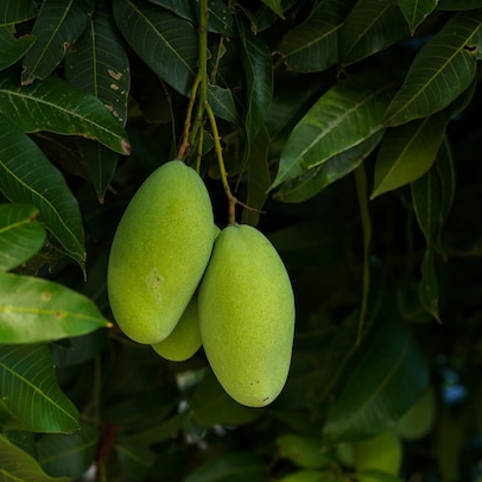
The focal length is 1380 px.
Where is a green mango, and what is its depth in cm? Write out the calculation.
Location: (160, 253)
Opposite edges: (137, 341), (184, 165)
Apparent size = √((184 − 137)² + (341 − 165)²) = 182 px
Physical size ≈ 12.0 cm
Depth = focal length × physical size ÷ apparent size = 1380 × 12.0 ÷ 182 = 91.0 cm
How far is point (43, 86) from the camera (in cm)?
98.1
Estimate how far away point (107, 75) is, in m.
1.020
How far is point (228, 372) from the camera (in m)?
0.911
